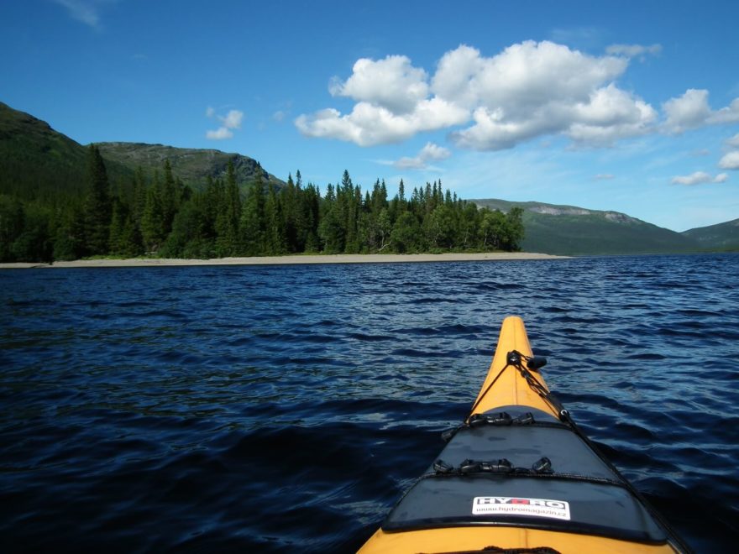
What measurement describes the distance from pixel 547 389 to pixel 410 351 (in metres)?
5.62

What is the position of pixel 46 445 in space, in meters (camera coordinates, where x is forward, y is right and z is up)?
(5.92, -4.25, -2.21)

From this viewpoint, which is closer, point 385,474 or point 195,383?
point 385,474

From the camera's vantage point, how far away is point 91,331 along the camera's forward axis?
14219 millimetres

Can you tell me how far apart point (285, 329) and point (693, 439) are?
431 inches

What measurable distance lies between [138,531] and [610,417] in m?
6.11

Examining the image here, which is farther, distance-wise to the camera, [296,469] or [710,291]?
[710,291]

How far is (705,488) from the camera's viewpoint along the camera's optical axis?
15.0 feet

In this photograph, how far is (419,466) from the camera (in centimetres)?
526

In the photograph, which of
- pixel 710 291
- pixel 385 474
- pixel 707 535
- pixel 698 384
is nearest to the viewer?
pixel 707 535

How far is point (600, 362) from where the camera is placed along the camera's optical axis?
959cm

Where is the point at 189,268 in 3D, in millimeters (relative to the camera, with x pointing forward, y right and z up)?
(74062, -29641, 1451)

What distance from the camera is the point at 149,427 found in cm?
649

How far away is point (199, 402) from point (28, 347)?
24.5 feet

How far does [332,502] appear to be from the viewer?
451 cm

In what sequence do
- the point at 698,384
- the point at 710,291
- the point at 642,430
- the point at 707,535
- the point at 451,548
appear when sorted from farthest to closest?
the point at 710,291, the point at 698,384, the point at 642,430, the point at 707,535, the point at 451,548

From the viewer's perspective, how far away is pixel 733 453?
5344mm

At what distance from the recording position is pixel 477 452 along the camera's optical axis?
3693mm

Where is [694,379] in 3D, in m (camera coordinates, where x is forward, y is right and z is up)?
(8.19, 5.92, -1.87)

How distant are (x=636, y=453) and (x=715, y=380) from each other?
405 cm

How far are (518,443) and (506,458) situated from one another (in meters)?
0.35

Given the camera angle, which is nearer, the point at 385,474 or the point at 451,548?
the point at 451,548

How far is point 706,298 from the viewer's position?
20641mm
